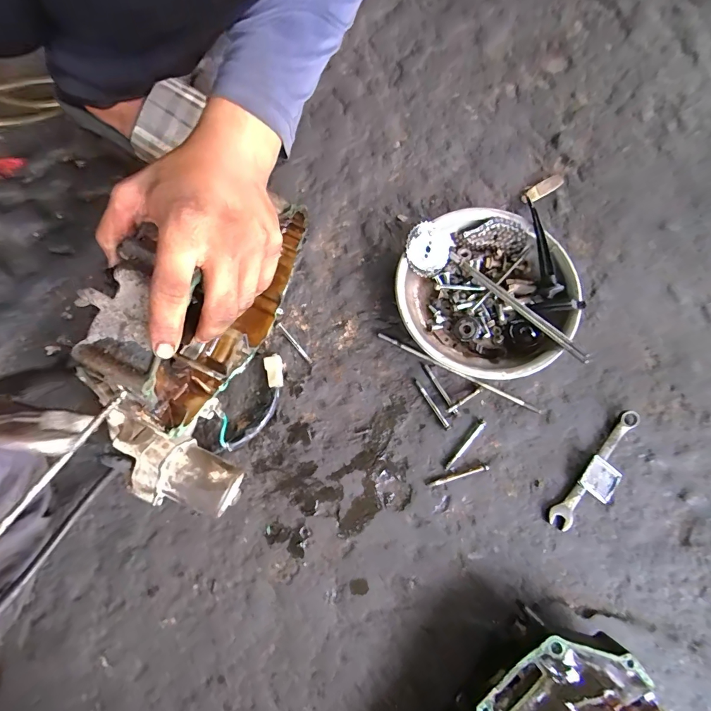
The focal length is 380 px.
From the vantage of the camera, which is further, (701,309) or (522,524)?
(701,309)

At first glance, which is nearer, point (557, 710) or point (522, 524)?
point (557, 710)

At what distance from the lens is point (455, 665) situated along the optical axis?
0.364m

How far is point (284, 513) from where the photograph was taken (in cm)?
39.8

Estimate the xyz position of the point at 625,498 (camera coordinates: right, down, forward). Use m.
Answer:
(0.299, 0.159, 0.420)

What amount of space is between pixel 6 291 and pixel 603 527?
707 mm

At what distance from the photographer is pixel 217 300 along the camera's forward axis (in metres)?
0.240

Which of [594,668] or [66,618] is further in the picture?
[66,618]

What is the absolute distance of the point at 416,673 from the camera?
36.4cm

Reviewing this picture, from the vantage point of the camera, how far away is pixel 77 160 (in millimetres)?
469

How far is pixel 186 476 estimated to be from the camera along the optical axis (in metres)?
0.339

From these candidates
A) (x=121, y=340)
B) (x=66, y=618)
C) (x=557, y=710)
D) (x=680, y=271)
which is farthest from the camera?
(x=680, y=271)

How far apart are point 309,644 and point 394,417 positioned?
0.238 meters

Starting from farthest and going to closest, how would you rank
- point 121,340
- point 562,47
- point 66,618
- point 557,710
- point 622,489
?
point 562,47
point 622,489
point 66,618
point 557,710
point 121,340

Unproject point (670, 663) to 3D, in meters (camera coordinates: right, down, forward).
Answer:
(0.311, 0.304, 0.373)

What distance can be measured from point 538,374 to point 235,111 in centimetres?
39.8

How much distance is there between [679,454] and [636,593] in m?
0.159

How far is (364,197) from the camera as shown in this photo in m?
0.507

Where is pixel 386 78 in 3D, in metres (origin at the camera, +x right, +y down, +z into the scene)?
(0.044, -0.402, 0.549)

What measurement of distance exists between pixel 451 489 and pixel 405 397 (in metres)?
0.111

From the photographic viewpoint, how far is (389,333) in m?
0.455

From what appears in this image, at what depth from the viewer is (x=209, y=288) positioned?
239 millimetres

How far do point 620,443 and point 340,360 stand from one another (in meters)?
0.336
